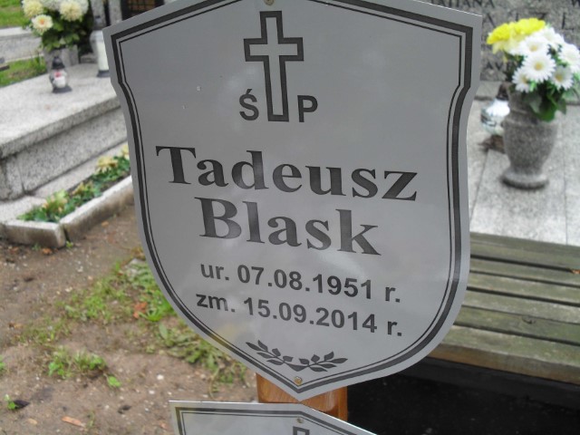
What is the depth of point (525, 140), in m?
1.486
